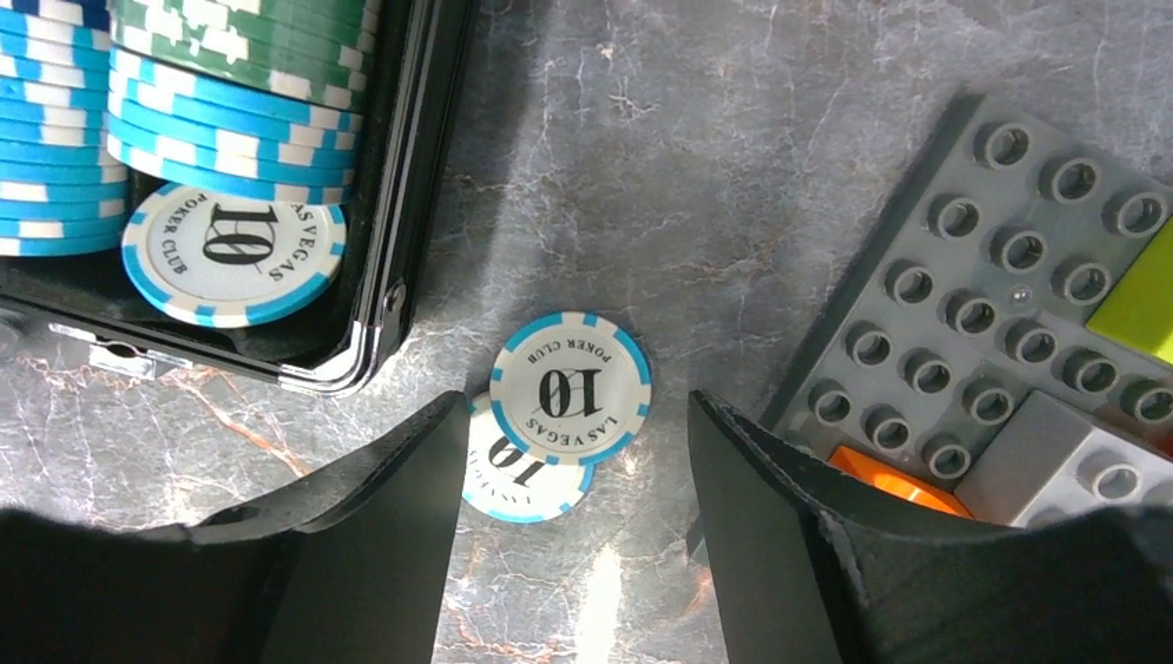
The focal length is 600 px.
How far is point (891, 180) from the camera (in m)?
0.133
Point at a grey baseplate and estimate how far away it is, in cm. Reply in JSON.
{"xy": [1020, 222], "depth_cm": 12.5}
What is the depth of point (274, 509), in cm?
7.5
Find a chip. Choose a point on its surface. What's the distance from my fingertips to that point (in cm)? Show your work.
Where the fingertips would meet: pixel (579, 403), depth ≈ 14.9 cm
Chip: pixel (571, 374), depth ≈ 14.7 cm
Ahead = object depth − fingertip depth = 14.7 − 14.9 = -0.2 cm
Right of the fingertips ≈ -0.2 cm
Down from the fingertips ≈ -0.7 cm
Total distance = √(ahead² + right² + down²) = √((-0.2)² + (-0.2)² + (-0.7)²) = 0.8 cm
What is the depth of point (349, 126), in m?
0.105
